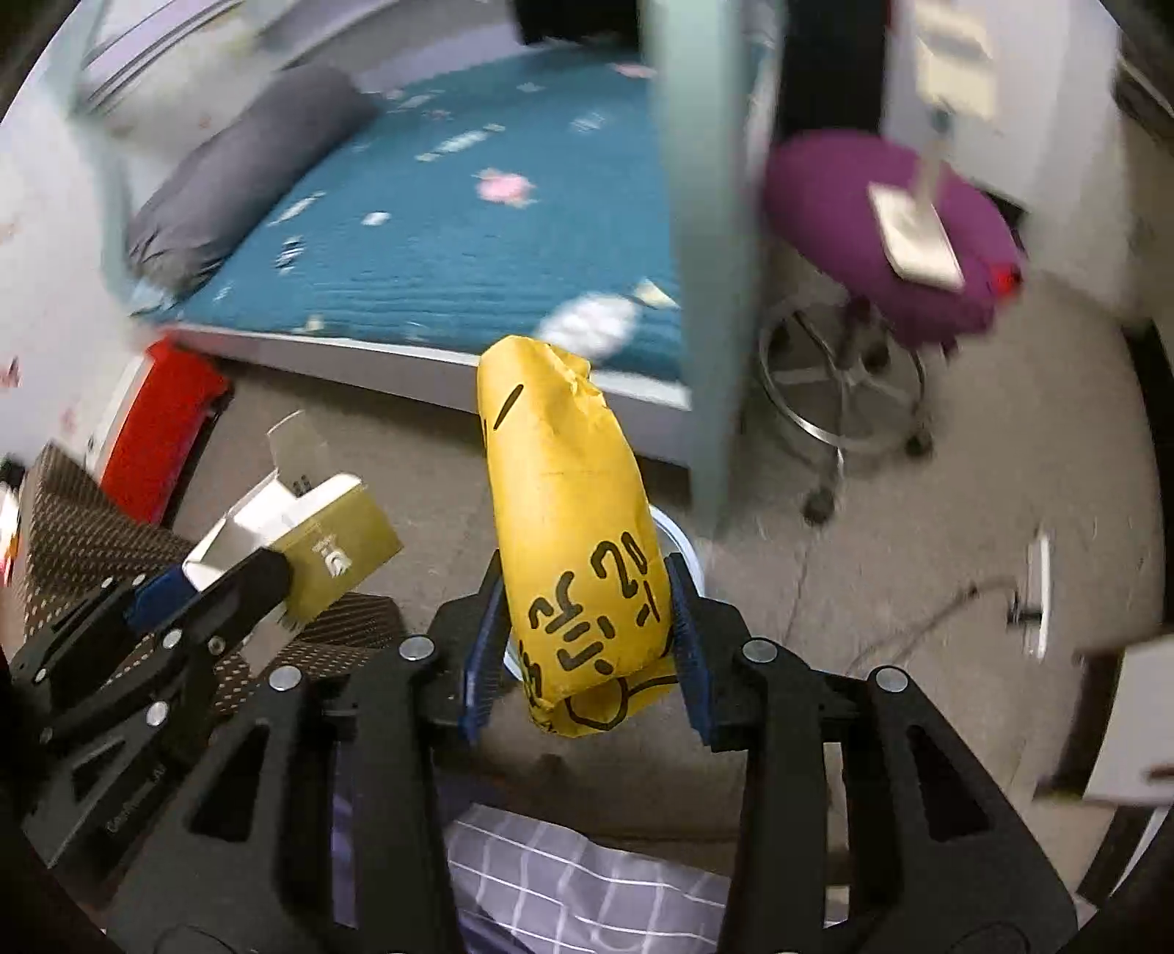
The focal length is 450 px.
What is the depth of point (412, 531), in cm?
85.1
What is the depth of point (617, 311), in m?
0.39
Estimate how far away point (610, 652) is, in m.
0.08
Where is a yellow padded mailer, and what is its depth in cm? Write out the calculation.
Location: (566, 514)
Edges: (497, 543), (654, 521)
Size in the image = √((654 - 497)² + (543 - 521)²) = 159 px
True size ≈ 3.5 cm
Depth = focal length × true size / size in the image = 450 × 3.5 / 159 = 9.9 cm
